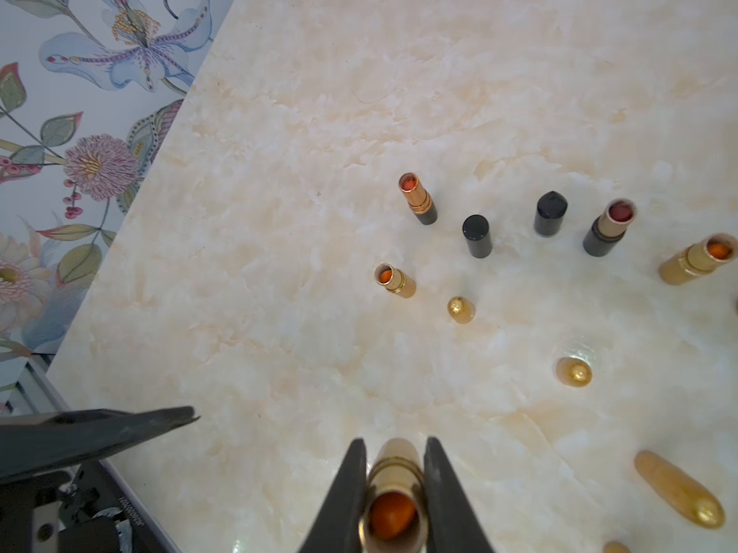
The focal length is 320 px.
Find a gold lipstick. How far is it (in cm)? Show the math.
Position in the image: (394, 505)
Edges: (365, 497), (426, 509)
Span in pixels = √((426 − 365)² + (509 − 497)²) = 62 px
Real span ≈ 1.4 cm
Distance = focal length × real span ÷ span in pixels = 320 × 1.4 ÷ 62 = 7.2 cm
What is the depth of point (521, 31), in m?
0.327
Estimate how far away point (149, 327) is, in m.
0.418
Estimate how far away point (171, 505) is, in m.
0.344
